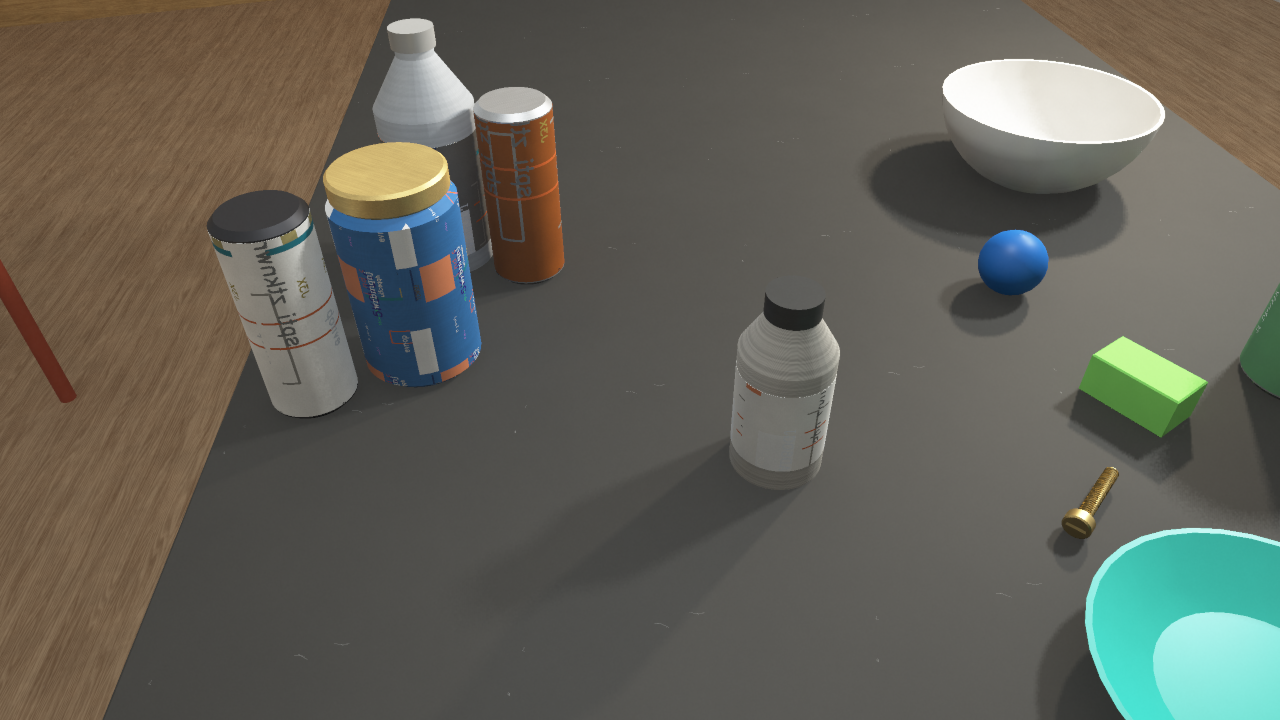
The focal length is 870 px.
If I'm looking through this camera, how far away is the bowl seen at (x=1047, y=115) (m)? Answer in a sentence.
I'd say 0.809 meters.

I want to know how far pixel (x=1079, y=420) is from the camera. (Unit: m) Tell me briefly.
Approximately 0.533 meters.

The block seen at (x=1142, y=386) and pixel (x=1166, y=263): how much farther off is the second one (m)? Tell me briefly.
Roughly 0.148 meters.

For this image, determine the depth of the can seen at (x=285, y=301). (Unit: m) Tell me briefly.
Looks like 0.483 meters.

Estimate the camera's range to pixel (x=1152, y=425). (Unit: m) Tell me briefly.
Close to 0.521 meters.

Would you say pixel (x=449, y=555) or pixel (x=1200, y=205) is farther from the camera? Answer in a sentence.
Pixel (x=1200, y=205) is the farther one.

How far does the camera sit from pixel (x=1071, y=52) (m)? Answer in a sentence.
It's about 1.005 meters away.

In three-dimensional space, how far apart are the bowl seen at (x=1047, y=115) and pixel (x=449, y=555) (m)? Answer in a sentence.
My estimate is 0.678 meters.

